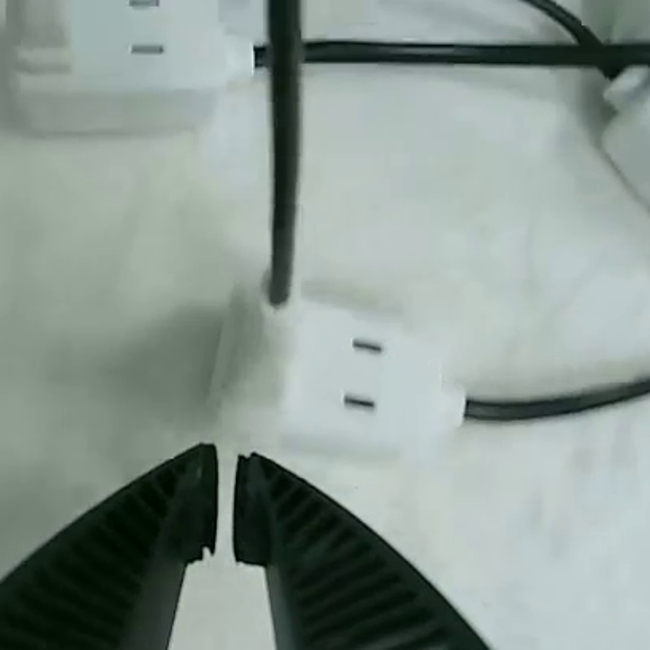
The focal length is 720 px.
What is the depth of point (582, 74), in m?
0.193
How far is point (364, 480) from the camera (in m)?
0.169
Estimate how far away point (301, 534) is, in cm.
11.3
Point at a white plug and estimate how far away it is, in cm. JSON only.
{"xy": [99, 64], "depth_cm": 15.9}
